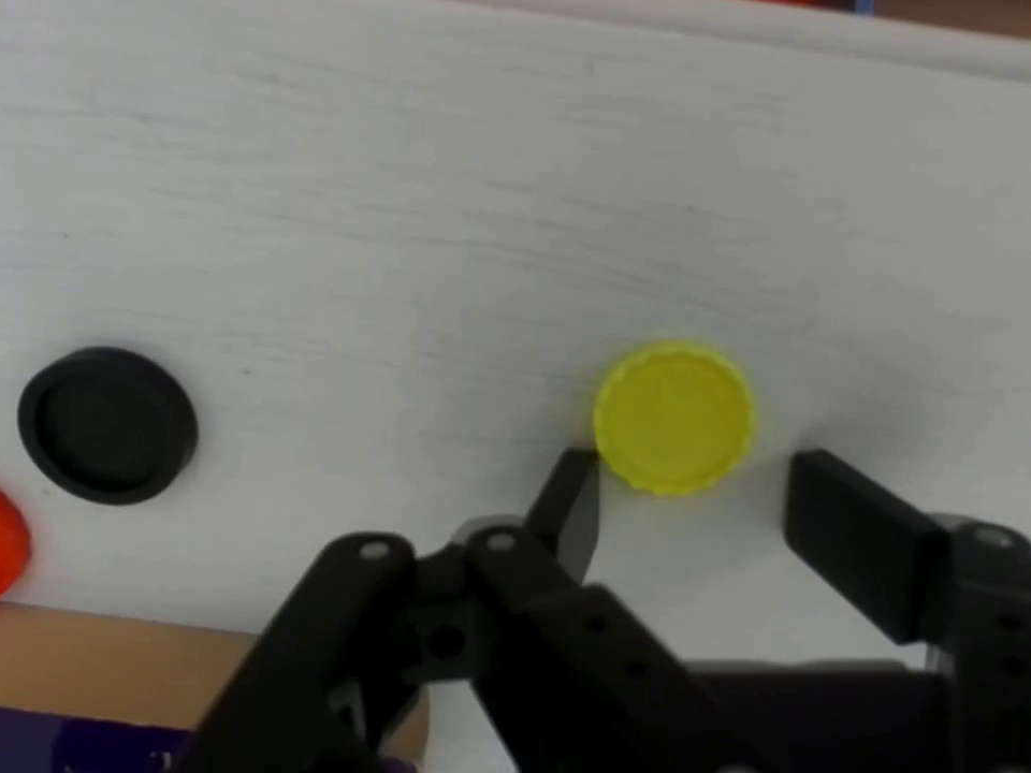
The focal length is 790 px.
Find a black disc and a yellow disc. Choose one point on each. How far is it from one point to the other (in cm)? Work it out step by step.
Black disc: pixel (105, 411), depth ≈ 15.5 cm
Yellow disc: pixel (673, 400), depth ≈ 15.6 cm
Difference in the image plane ≈ 11.2 cm
Depth difference = 15.6 − 15.5 = 0.1 cm
Straight-line distance = √(difference in the image plane² + depth difference²) = √(11.2² + 0.1²) = 11.2 cm
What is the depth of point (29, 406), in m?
0.153
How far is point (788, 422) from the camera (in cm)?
16.1
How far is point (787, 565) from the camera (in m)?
0.174
